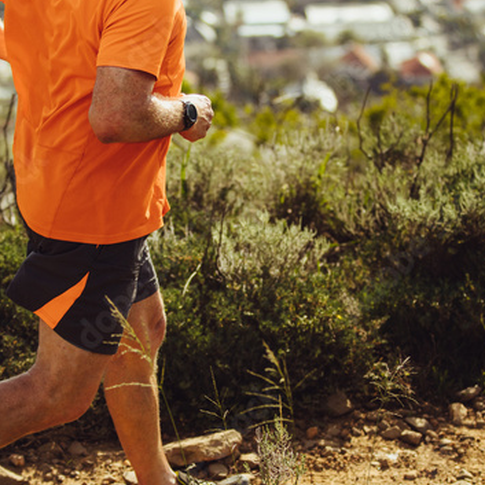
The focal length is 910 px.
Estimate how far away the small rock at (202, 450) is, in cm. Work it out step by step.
Edge pixels: (165, 456), (242, 439)
True size: about 28.6 cm
Size in the image = sqrt((242 - 165)^2 + (456 - 439)^2) = 79 px
Distance from the camera = focal length * true size / size in the image = 910 * 28.6 / 79 = 329.4 cm
